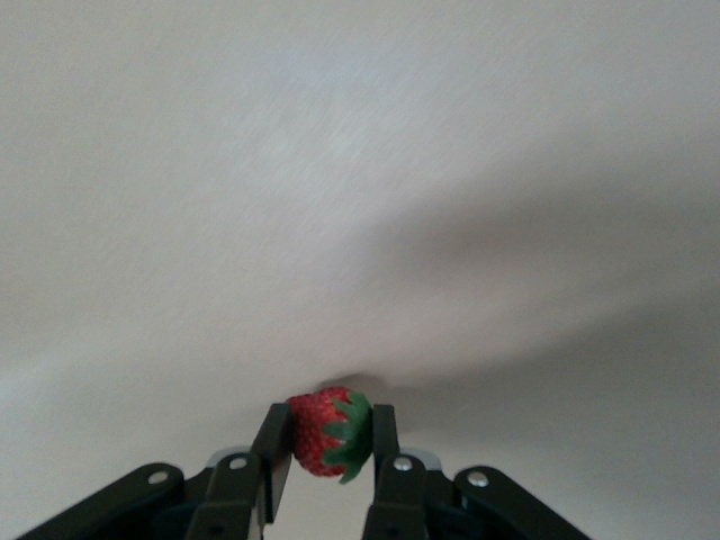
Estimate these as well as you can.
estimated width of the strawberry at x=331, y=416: 27 mm.
